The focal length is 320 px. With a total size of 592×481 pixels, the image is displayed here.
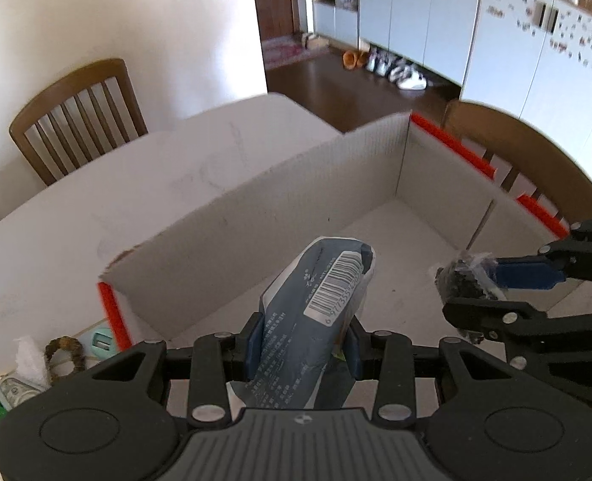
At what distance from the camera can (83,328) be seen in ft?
0.868

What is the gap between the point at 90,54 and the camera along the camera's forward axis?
2.438ft

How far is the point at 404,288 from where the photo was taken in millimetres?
266

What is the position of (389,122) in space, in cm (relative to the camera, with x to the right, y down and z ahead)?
(7.6, -9.7, 24.0)

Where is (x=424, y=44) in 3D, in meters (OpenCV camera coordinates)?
(0.811, -1.254, 1.626)

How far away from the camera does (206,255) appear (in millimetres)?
219

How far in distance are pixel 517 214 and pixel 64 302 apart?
44.5 cm

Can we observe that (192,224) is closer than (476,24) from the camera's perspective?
Yes

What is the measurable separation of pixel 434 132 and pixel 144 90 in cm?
108.1

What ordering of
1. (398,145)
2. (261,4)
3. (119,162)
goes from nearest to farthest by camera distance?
(398,145) < (119,162) < (261,4)

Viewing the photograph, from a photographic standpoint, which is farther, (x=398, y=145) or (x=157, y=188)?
(x=157, y=188)

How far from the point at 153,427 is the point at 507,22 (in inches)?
73.67

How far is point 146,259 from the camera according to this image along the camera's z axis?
7.37 inches

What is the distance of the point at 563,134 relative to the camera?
1.120 metres

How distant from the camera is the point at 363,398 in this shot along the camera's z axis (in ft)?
0.680

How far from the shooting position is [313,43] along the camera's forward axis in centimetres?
233.1

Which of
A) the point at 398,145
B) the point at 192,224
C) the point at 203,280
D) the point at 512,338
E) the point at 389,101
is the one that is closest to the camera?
the point at 512,338

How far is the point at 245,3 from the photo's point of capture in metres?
0.908

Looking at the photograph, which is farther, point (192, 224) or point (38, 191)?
point (38, 191)

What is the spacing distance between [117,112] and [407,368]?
3.708 ft

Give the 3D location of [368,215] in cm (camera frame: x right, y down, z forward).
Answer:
(7.3, -2.5, 31.5)

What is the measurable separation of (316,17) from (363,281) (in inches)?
117.58

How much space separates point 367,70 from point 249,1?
1.444 metres
